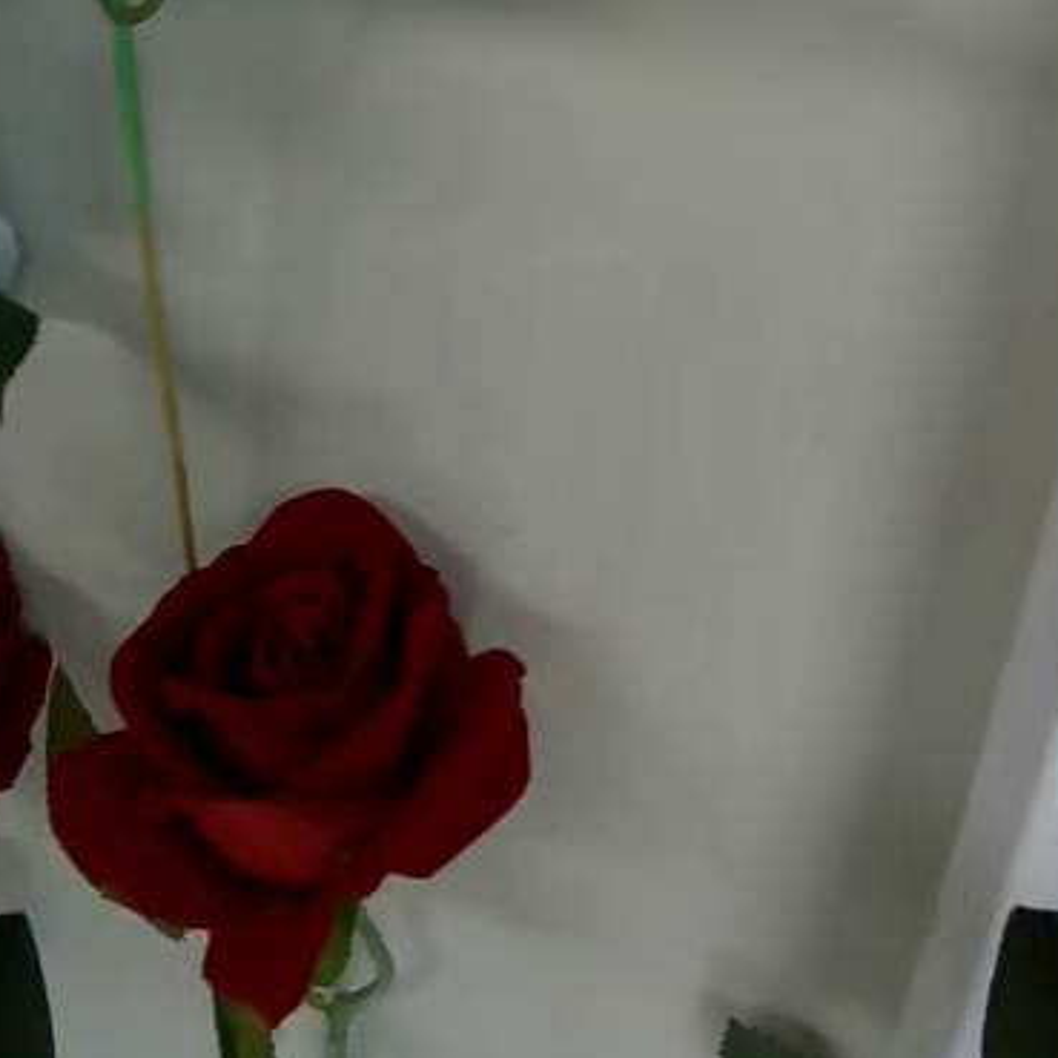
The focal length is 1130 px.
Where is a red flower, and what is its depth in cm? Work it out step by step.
Position in the image: (293, 749)
Opposite edges: (120, 905), (449, 599)
Size in pixels = √((449 - 120)² + (905 - 599)²) = 449 px
True size ≈ 8.6 cm
Depth = focal length × true size / size in pixels = 1130 × 8.6 / 449 = 21.6 cm
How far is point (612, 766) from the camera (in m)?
0.258
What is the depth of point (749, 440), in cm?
22.5
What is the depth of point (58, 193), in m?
0.248
